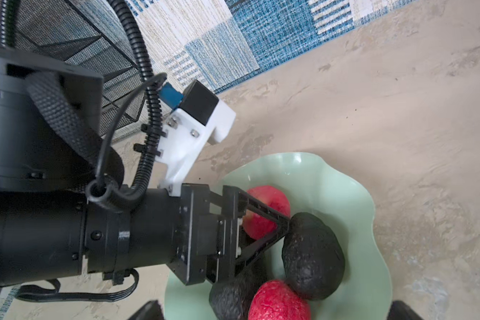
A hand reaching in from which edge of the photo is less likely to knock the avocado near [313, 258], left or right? Left
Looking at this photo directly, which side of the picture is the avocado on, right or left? Right
